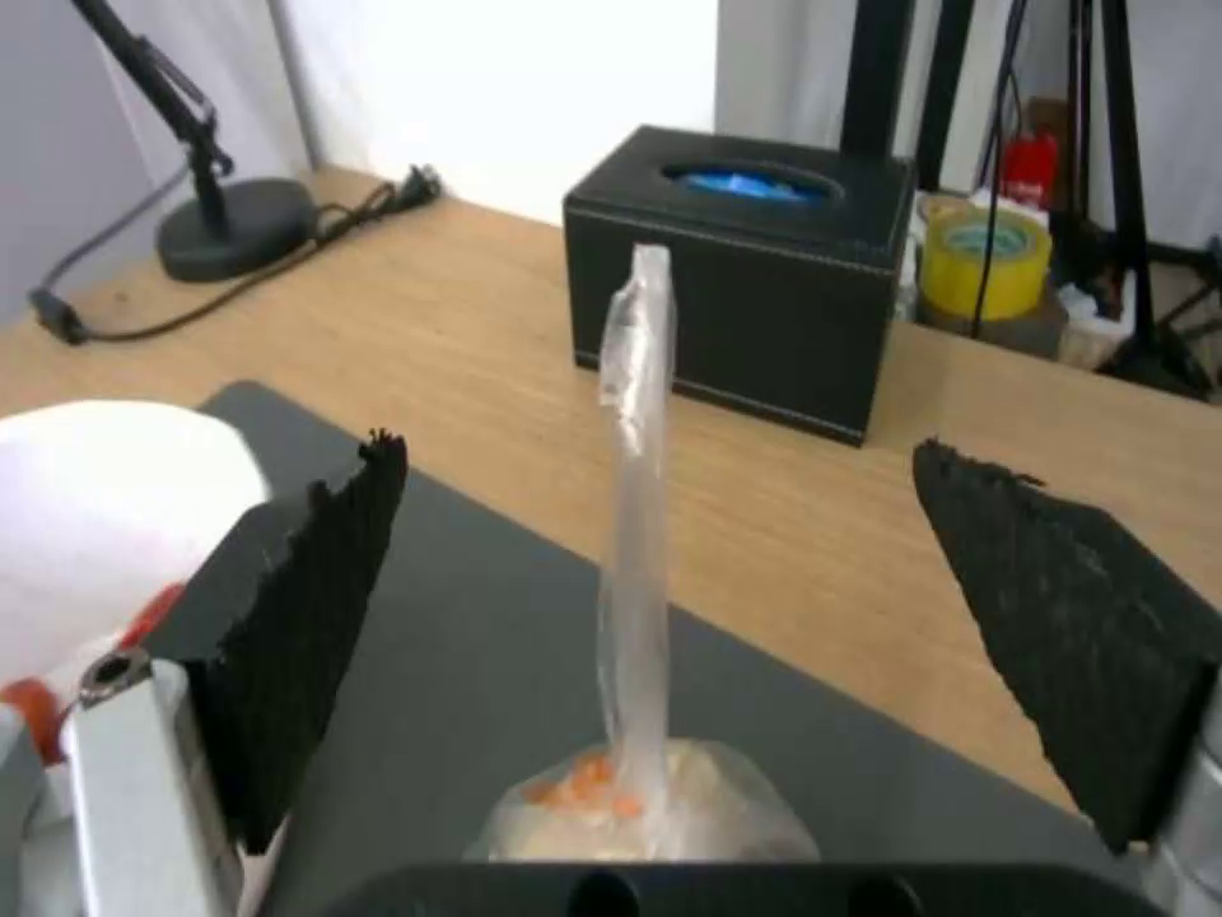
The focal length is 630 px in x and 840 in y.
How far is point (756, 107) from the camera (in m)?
0.492
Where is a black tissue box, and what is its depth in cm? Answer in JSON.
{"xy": [783, 282], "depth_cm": 34.3}
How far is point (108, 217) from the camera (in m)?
0.866
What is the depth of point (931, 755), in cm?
25.5
